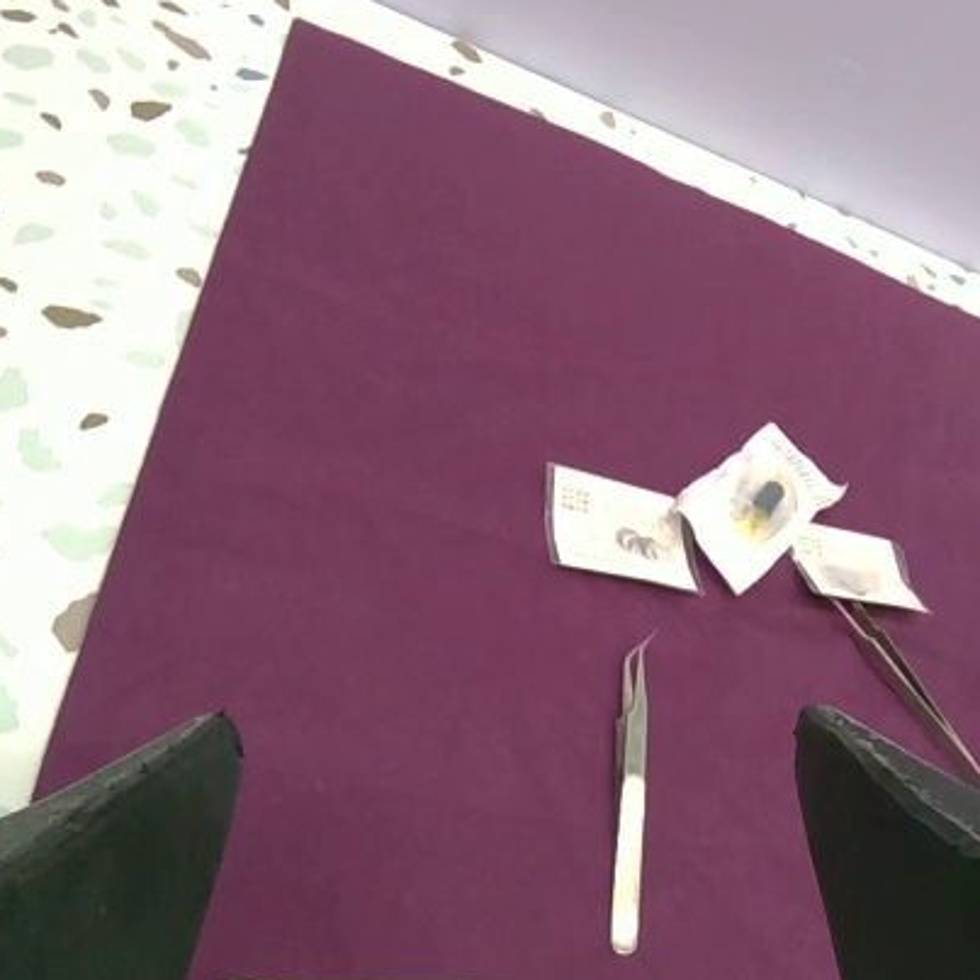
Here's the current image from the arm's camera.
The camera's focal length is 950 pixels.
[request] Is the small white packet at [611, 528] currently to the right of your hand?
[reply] yes
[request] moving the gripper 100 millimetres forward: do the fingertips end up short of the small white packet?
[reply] yes
